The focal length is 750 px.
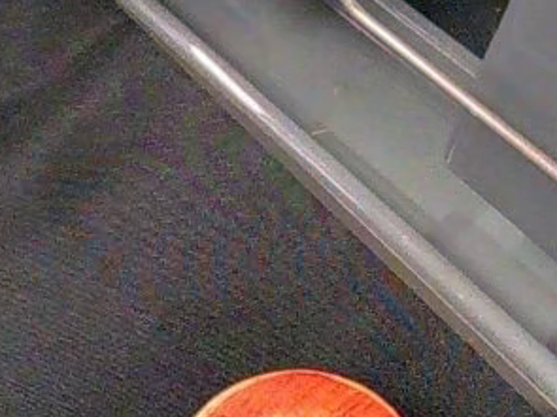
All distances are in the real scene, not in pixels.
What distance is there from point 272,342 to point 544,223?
7.7 centimetres

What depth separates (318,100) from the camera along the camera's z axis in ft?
0.754

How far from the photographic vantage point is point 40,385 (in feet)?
0.639

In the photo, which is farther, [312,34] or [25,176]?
[312,34]

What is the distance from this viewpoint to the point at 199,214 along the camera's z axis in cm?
21.8

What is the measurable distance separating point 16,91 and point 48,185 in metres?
0.038

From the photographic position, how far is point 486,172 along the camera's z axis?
0.569 ft

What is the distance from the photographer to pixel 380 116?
0.747ft

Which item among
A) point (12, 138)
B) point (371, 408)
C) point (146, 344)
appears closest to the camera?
point (371, 408)

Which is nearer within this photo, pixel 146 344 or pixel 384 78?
pixel 146 344

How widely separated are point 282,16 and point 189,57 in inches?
1.44

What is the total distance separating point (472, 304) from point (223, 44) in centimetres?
11.2

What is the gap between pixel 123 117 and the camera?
23.2 centimetres

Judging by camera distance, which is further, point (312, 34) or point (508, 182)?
point (312, 34)

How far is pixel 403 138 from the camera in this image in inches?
8.82

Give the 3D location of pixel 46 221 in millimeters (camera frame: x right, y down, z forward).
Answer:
(-68, 4, 214)

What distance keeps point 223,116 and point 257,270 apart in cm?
5.3

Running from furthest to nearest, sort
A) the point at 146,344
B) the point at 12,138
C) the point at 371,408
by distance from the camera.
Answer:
the point at 12,138 > the point at 146,344 > the point at 371,408

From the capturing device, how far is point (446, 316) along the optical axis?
203 millimetres

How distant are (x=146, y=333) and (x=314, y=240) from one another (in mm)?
54

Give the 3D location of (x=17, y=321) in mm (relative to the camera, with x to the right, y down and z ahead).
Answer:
(-71, 31, 201)

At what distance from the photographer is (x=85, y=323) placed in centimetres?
20.2

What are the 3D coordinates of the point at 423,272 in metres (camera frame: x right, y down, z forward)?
(0.038, 0.017, 0.200)
